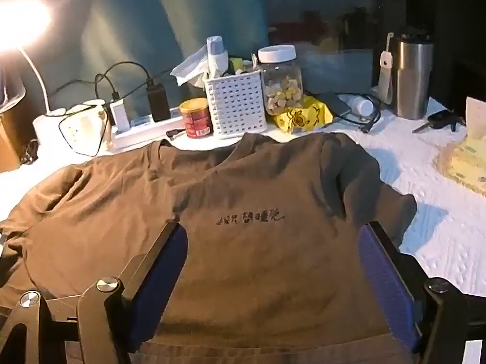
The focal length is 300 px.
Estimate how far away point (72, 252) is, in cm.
29.5
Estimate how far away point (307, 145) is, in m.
0.404
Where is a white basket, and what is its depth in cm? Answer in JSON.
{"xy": [237, 112], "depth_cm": 50.9}
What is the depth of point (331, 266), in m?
0.270
